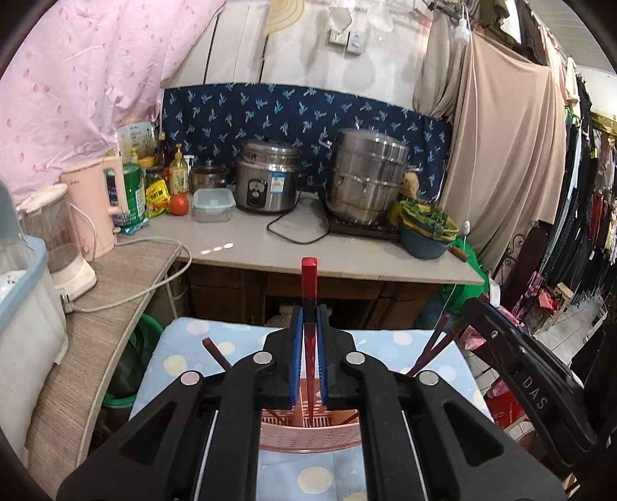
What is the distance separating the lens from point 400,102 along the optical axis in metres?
1.02

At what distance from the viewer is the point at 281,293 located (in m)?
0.80

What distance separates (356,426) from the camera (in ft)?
0.66

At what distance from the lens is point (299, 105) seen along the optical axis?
0.91 meters

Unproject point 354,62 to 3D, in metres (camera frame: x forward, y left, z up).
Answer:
(0.896, -0.227, 0.936)

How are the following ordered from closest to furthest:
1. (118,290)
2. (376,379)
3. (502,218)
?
1. (376,379)
2. (118,290)
3. (502,218)

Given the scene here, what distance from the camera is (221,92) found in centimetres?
83.9

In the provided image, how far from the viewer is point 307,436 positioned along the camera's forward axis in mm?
210

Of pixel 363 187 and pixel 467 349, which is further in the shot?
pixel 467 349

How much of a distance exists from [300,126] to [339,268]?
0.69 metres

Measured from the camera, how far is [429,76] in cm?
86.7

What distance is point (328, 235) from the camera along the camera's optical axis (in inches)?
32.47

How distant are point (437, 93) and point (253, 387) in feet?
4.46

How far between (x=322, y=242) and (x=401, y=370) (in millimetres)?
474

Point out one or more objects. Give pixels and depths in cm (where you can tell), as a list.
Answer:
- red chopstick [309,281]
- counter [339,254]: 72.7 cm
- dish tub [23,309]
- pink utensil basket [309,437]: 21.4 cm
- rice cooker [265,185]: 79.9 cm

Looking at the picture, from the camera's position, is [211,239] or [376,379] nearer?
[376,379]

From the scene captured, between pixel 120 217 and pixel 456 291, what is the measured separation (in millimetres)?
1308

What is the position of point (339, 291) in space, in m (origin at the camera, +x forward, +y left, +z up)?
(0.814, -0.107, -0.145)
